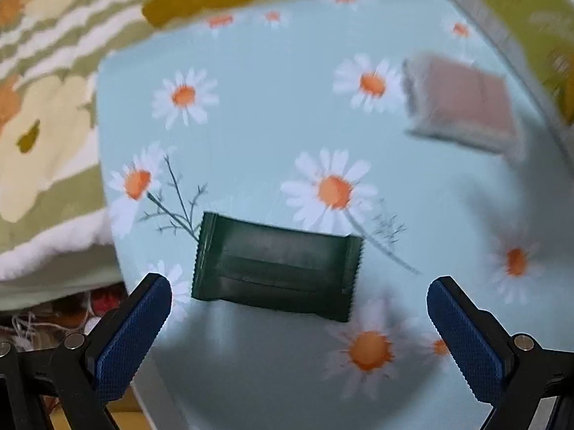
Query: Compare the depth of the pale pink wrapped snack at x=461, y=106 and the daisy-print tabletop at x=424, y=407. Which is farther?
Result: I'd go with the pale pink wrapped snack.
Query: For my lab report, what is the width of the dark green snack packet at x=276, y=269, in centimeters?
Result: Looks like 5.1 centimeters.
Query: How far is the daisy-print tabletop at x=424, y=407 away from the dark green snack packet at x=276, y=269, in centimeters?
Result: I'd say 13.9 centimeters.
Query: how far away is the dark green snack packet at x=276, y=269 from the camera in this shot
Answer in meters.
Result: That's 0.176 meters.
